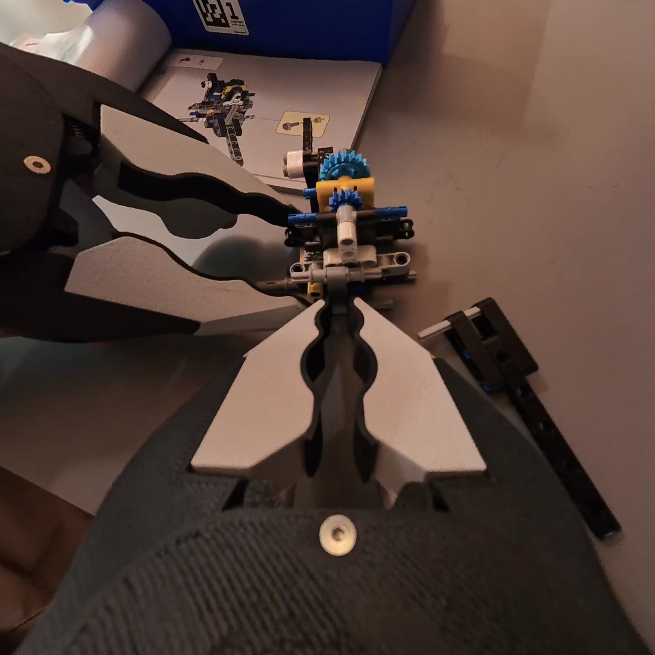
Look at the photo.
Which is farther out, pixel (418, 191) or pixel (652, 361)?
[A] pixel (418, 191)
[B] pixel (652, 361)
A
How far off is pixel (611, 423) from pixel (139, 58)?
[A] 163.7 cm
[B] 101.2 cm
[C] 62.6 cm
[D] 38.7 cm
D
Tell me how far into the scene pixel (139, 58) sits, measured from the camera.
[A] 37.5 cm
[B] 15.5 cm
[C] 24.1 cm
C
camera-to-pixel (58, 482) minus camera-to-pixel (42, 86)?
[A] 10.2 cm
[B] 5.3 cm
B
